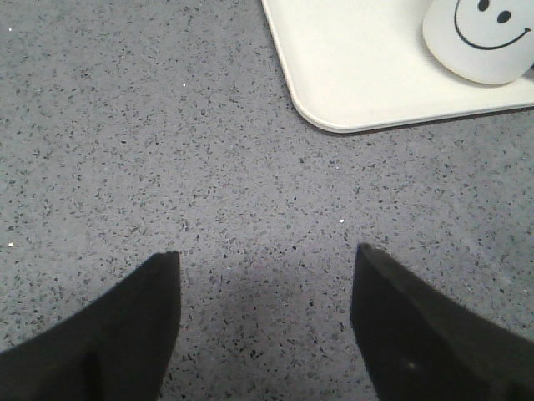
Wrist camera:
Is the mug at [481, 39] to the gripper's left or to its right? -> right
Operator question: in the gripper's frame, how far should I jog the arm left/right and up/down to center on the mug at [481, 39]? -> Right: 14.0 centimetres, up: 6.5 centimetres
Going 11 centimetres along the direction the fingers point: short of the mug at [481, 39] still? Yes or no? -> Yes
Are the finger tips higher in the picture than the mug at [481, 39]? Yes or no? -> No
